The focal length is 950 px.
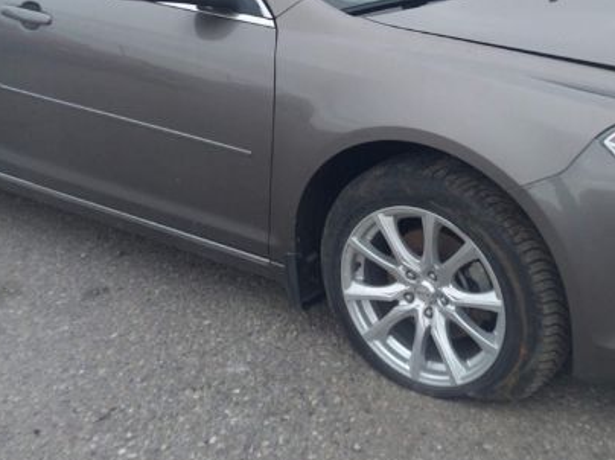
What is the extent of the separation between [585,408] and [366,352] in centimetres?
64

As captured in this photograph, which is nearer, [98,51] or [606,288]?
[606,288]

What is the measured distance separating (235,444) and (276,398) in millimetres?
229

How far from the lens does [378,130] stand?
101 inches

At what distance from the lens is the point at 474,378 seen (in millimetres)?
2657

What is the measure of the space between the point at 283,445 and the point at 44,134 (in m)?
1.48

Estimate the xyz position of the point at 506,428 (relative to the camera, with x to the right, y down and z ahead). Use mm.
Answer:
(538, 533, 2618)

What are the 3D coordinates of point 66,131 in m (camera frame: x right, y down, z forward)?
(-0.83, -0.34, 3.32)

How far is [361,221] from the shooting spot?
107 inches

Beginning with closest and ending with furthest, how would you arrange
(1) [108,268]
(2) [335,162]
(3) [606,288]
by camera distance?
1. (3) [606,288]
2. (2) [335,162]
3. (1) [108,268]

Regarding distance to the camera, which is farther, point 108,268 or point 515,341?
point 108,268

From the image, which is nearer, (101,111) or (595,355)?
(595,355)

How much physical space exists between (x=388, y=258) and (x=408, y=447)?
519 mm

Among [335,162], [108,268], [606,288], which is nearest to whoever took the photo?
[606,288]

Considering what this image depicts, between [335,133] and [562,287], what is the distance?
736mm

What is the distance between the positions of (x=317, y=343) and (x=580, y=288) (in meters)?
1.00

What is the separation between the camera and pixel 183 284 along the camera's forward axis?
3510 mm

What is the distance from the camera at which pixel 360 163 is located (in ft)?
9.06

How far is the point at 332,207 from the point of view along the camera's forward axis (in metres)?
2.81

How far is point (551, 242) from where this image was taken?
2.35 m

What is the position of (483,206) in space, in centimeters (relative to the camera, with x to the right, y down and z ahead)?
(45, -6, 244)

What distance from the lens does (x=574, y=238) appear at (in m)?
2.31

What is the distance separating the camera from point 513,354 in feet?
8.33
